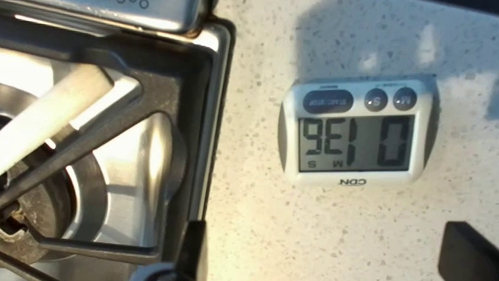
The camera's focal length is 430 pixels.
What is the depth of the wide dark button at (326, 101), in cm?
22.8
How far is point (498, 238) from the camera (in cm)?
27.8
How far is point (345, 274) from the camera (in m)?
0.305
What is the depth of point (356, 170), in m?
0.247
